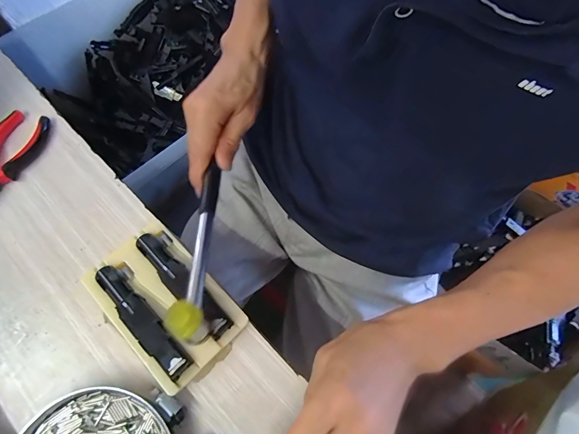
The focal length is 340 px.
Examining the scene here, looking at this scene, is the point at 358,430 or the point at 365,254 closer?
the point at 358,430

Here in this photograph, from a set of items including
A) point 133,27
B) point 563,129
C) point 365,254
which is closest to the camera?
point 563,129

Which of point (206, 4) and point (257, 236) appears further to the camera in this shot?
point (206, 4)

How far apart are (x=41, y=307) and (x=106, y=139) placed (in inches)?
15.24

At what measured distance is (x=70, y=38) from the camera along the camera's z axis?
0.575m

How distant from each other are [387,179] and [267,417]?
24.7 cm

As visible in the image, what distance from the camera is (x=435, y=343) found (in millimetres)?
273

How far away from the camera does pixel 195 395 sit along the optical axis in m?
0.290

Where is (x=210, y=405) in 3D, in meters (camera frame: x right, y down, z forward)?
(-0.069, 0.164, 0.289)

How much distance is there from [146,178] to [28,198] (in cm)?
14.4

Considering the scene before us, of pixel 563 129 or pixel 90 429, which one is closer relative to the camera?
pixel 563 129

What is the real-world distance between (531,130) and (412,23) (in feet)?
0.354

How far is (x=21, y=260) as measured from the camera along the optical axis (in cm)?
32.2

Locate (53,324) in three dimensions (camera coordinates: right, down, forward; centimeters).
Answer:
(-22.2, 10.0, 30.4)

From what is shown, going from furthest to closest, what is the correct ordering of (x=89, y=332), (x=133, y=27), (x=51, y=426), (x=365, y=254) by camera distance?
(x=133, y=27), (x=365, y=254), (x=89, y=332), (x=51, y=426)

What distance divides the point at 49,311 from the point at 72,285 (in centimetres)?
2.9

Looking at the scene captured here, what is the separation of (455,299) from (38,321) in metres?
0.373

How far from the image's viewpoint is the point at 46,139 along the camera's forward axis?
1.226ft

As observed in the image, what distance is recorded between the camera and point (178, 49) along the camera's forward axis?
0.666 m

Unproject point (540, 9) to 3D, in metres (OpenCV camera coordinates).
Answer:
(0.112, -0.093, 0.156)

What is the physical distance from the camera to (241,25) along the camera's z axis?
335mm

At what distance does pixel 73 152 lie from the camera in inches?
14.82

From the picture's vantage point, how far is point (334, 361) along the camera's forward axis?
261 millimetres
